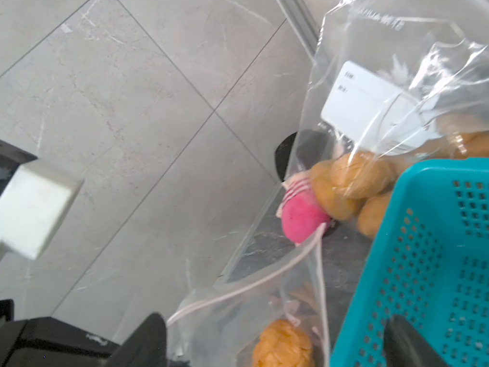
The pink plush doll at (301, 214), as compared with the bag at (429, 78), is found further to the left in the image.
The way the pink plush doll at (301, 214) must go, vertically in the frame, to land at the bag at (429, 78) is up.
